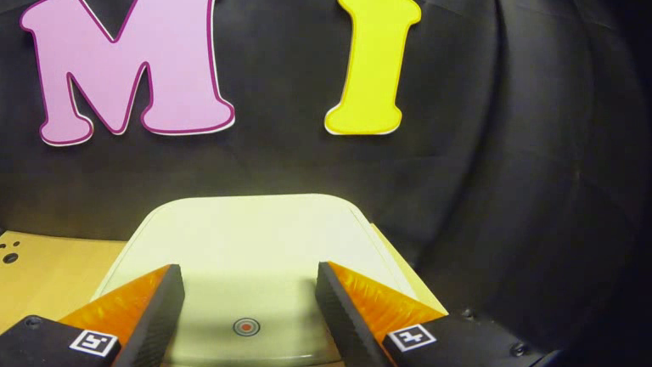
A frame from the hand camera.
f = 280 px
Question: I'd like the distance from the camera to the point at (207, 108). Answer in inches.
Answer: 14.8 in or so.

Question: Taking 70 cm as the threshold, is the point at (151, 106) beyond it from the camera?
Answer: no

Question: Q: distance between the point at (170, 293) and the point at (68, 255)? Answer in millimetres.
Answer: Around 612 mm.

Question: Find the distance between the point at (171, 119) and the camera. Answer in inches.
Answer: 14.3 in or so.

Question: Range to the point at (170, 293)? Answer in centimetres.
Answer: About 11.3 cm.

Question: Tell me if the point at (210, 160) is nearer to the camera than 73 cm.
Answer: yes

